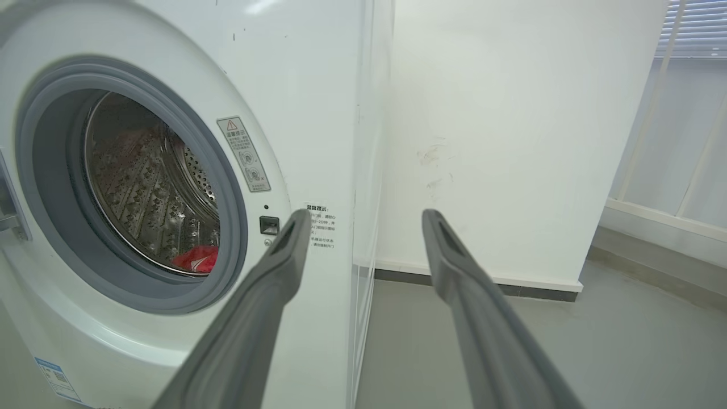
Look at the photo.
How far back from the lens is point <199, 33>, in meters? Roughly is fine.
0.24m
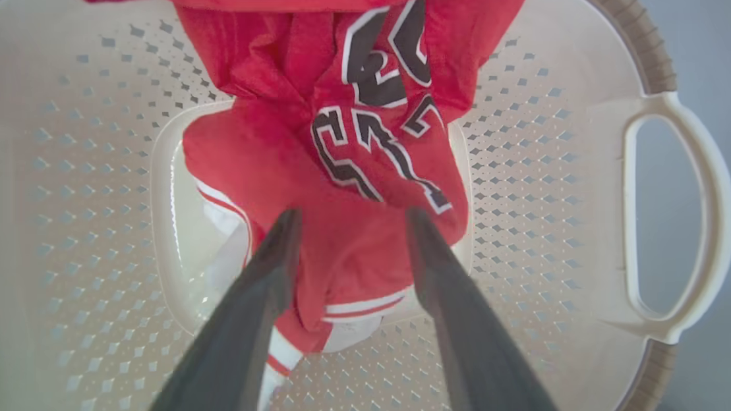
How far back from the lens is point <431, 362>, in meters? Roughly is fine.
0.24m
